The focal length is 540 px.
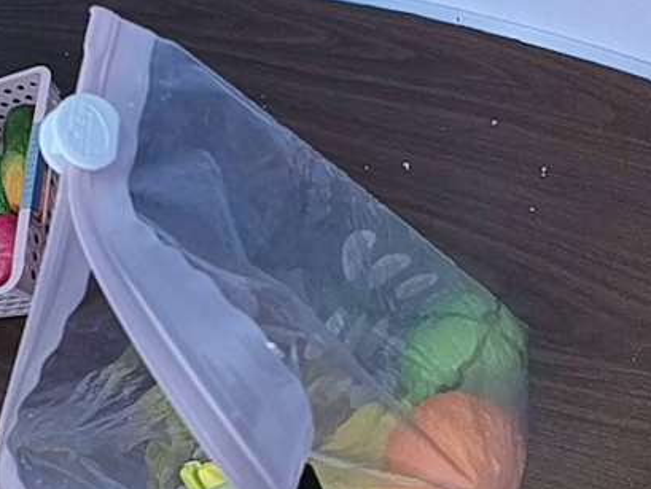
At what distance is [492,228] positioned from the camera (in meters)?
0.399

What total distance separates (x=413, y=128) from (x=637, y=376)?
0.266 m

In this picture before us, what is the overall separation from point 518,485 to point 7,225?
1.379ft

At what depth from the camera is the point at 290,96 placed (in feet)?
1.521

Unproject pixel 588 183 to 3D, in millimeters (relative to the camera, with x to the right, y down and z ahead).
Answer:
(214, -45, 402)

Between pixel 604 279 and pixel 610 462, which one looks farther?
pixel 604 279

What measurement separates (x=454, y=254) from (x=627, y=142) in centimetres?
18.9

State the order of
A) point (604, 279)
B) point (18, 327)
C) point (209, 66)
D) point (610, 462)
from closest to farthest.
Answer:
point (610, 462), point (604, 279), point (18, 327), point (209, 66)

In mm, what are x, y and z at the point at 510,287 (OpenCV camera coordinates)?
(136, 33, 382)

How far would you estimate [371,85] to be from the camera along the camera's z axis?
1.499 feet

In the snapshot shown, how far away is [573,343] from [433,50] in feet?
0.918

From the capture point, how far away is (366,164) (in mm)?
430

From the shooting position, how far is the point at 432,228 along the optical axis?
40.4 cm

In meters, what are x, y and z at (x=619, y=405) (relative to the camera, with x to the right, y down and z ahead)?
(0.213, 0.119, 0.342)

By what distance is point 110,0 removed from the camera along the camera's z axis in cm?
54.5

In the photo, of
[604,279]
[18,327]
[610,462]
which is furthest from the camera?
[18,327]

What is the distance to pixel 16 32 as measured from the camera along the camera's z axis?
21.77 inches

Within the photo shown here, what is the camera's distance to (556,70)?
0.442 m

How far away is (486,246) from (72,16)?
0.517 m

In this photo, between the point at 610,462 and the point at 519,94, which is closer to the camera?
the point at 610,462

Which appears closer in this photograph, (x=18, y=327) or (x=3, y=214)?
(x=3, y=214)

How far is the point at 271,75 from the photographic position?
47.4cm

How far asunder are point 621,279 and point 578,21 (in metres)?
0.240
